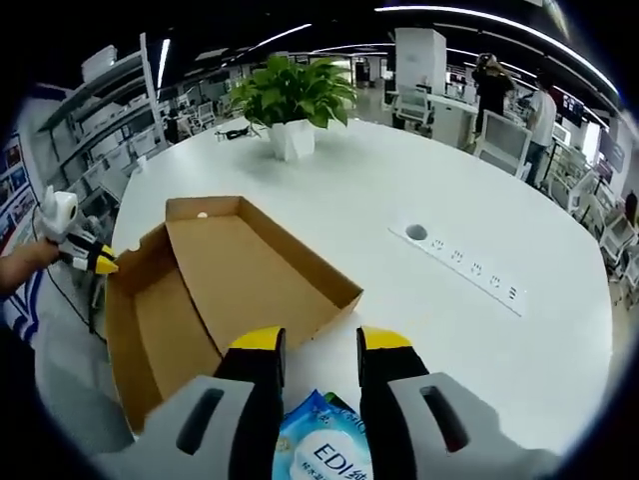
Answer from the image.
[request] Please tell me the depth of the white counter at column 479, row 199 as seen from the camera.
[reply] Approx. 41.4 centimetres
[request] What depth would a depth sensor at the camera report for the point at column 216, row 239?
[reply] Approx. 30.3 centimetres
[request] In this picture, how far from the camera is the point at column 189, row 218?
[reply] Approx. 32.6 centimetres
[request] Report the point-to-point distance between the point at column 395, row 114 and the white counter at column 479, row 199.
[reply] Approx. 303.8 centimetres
